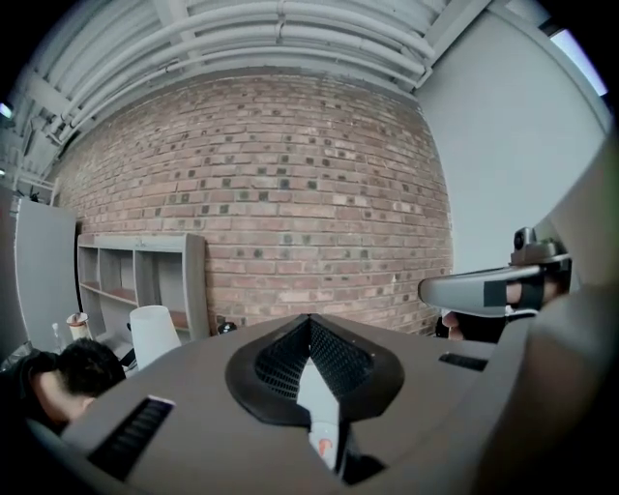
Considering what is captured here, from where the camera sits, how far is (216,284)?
0.54 meters

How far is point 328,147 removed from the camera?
0.63m

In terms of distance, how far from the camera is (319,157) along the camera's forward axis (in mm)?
618

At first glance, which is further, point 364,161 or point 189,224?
point 364,161

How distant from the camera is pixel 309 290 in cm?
58.8

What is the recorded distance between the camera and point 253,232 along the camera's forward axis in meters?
0.57

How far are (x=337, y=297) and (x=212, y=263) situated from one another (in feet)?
1.78

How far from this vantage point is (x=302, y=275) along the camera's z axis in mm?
587

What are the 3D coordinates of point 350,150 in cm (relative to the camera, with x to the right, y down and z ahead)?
(21.2, -48.0, 64.5)

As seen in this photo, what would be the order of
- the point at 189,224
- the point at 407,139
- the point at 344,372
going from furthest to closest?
the point at 407,139 → the point at 189,224 → the point at 344,372

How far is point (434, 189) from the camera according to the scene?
72.9cm

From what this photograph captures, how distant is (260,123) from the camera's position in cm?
58.5

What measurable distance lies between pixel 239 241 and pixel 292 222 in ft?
0.75

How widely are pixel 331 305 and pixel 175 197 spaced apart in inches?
33.86

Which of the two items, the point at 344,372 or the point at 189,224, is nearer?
the point at 344,372

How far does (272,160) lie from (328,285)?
0.60 meters

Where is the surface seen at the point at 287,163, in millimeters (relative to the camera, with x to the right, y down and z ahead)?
(-92, -363, 596)

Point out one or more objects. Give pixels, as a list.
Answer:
- shrimp (324, 448)
